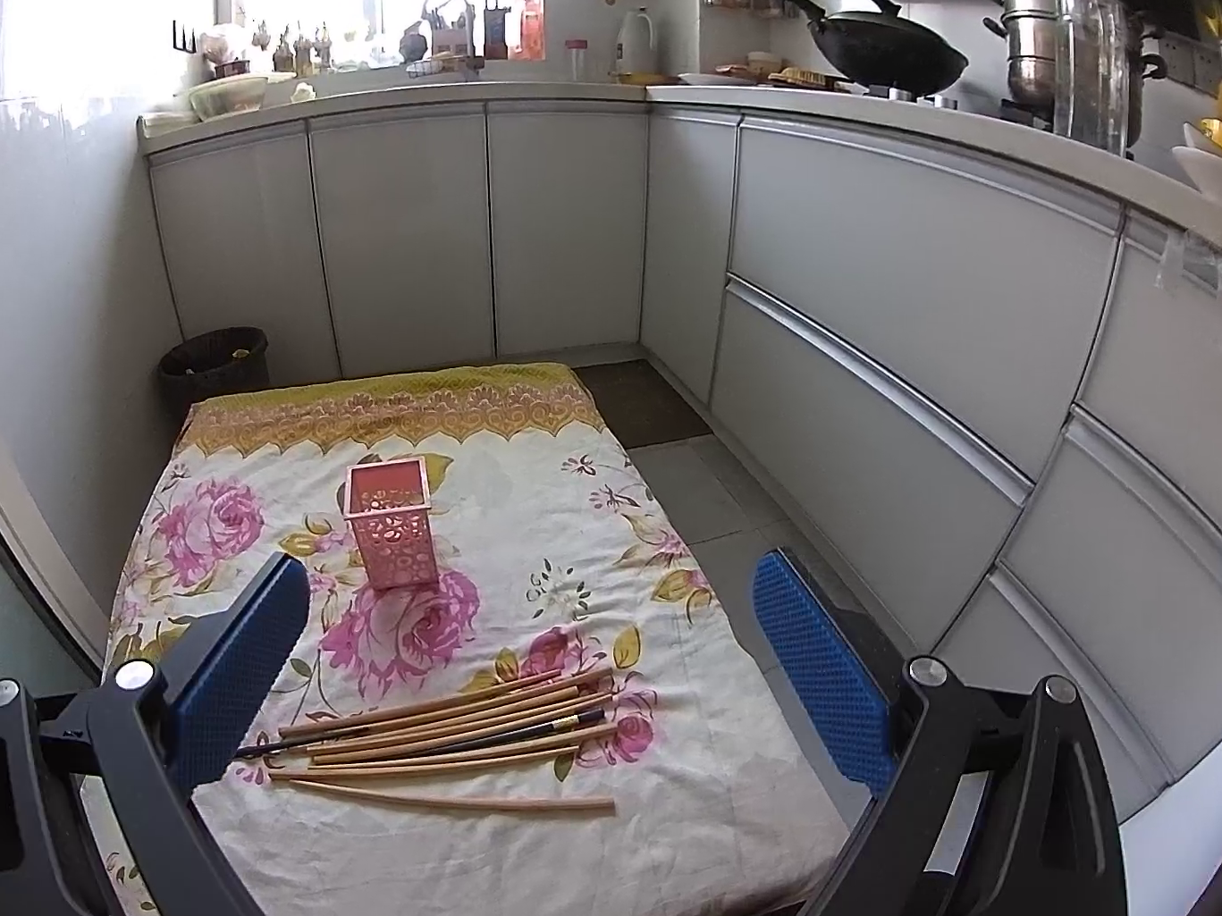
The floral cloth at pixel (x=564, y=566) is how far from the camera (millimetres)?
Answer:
526
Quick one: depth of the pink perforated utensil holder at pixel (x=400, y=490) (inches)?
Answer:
20.6
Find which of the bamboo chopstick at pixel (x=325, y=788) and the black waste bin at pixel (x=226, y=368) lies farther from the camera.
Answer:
black waste bin
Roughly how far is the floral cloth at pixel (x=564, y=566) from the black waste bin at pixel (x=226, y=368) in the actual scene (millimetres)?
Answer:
797
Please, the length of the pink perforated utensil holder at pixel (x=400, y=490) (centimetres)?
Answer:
12.1
